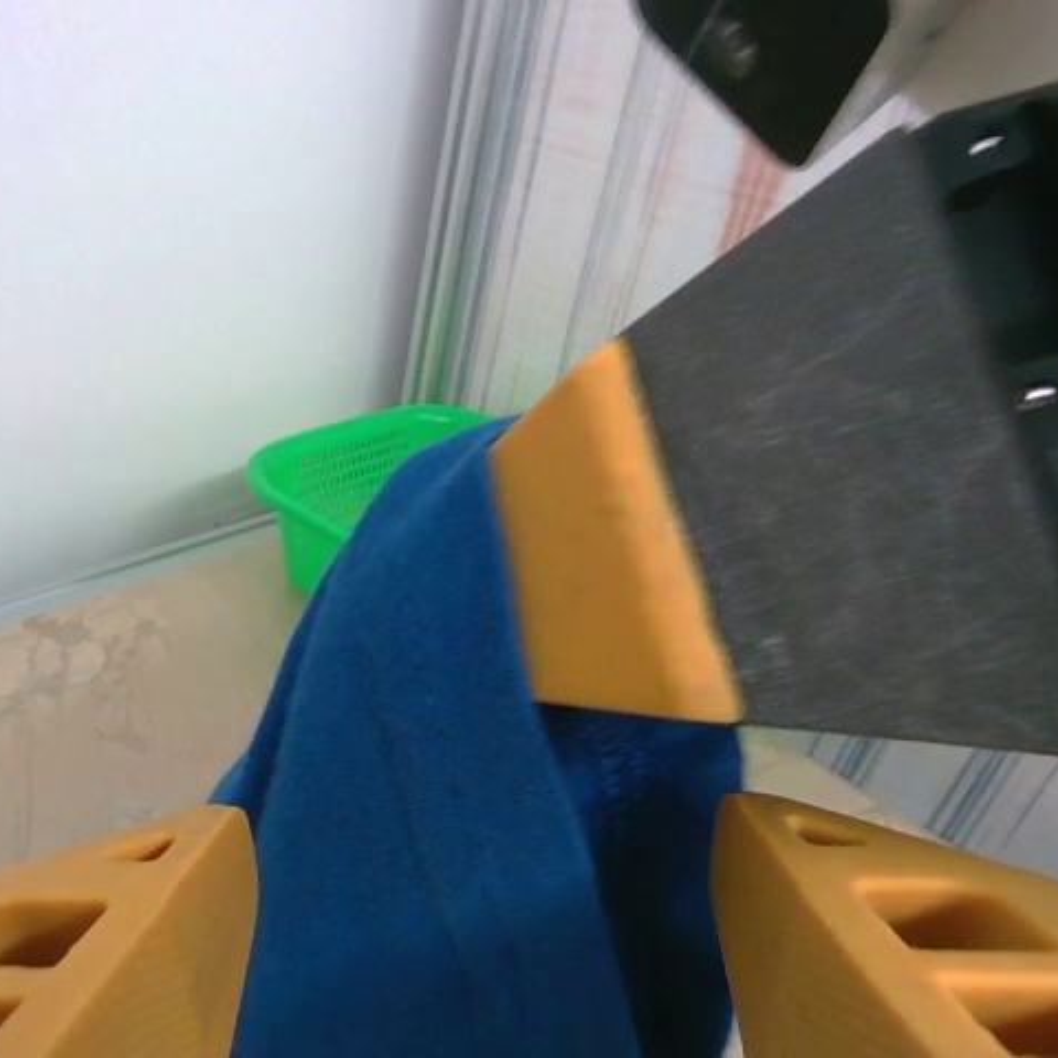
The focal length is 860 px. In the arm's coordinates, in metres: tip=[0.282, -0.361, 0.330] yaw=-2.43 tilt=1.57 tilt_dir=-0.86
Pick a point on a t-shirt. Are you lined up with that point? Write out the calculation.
T-shirt: pixel (413, 794)
Where the gripper would land, going straight down: (476, 836)
Error right in the image ≈ -0.008 m
Error up in the image ≈ 0.000 m
Image right, in the arm's axes = (cos(yaw), sin(yaw)) = (cos(-2.43), sin(-2.43)) = (-0.757, -0.653)
Image up, in the arm's axes = (-sin(yaw), cos(yaw)) = (0.653, -0.757)
Move = error right · image right + error up · image up = -0.008 · (-0.757, -0.653) + 0.000 · (0.653, -0.757) = (0.006, 0.005) m
Target = tip + move = (0.282, -0.361) + (0.006, 0.005) = (0.288, -0.356) m
Length of the move = √(0.006² + 0.005²) = 0.008 m
Lined up (within 0.02 m)? 0.008 < 0.02, so yes
